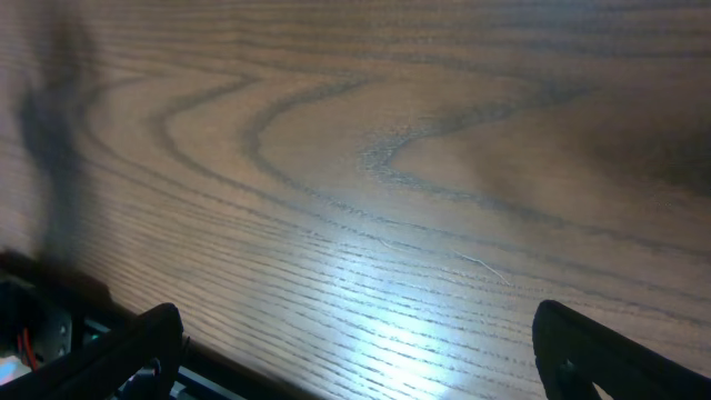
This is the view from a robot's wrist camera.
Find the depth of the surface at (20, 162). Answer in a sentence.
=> The camera is separated from the surface at (20, 162) by 381 mm.
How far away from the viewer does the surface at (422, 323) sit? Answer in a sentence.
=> The surface at (422, 323) sits 199 mm from the camera.
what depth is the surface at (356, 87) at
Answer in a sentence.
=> Seen from the camera, the surface at (356, 87) lies at a depth of 212 mm.
